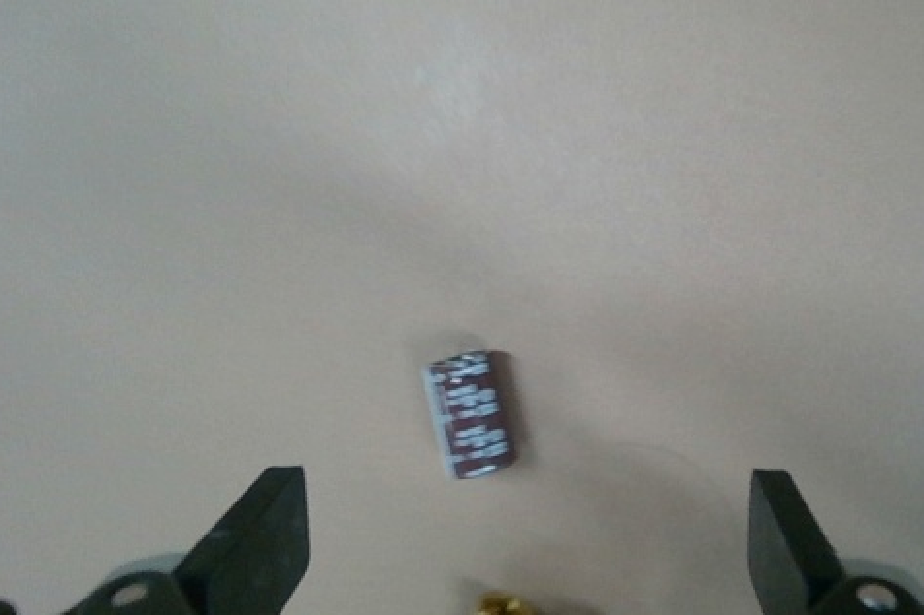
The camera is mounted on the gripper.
Gripper pointing at the dark capacitor near (x=466, y=414) with under 22 mm of offset from its axis? Return a boolean.
=> False
Approach-axis distance from fingertips to the dark capacitor near (x=466, y=414), please. Answer in millimetres. Leave out the unit.
=> 131
